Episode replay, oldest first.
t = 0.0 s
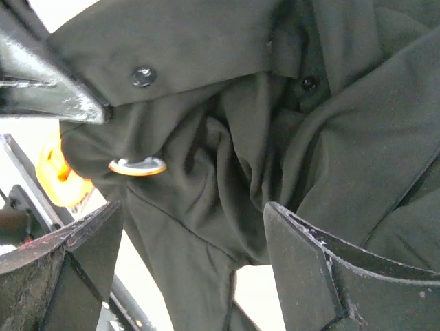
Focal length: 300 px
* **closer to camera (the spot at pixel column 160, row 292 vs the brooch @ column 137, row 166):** the brooch @ column 137, row 166
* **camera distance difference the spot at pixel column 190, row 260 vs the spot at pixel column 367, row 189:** 3.8 in
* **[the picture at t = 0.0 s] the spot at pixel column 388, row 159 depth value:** 8.4 in
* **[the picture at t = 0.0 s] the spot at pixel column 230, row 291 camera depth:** 11.5 in
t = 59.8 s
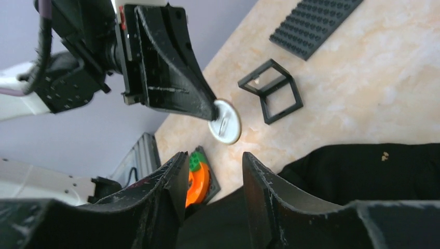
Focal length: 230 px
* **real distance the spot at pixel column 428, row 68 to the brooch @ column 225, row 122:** 9.9 in
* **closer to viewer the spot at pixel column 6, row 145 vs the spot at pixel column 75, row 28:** the spot at pixel column 75, row 28
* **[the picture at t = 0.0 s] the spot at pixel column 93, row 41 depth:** 6.8 in
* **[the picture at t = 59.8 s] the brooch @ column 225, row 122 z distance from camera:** 7.9 in
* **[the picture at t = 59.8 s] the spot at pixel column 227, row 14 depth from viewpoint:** 25.9 in
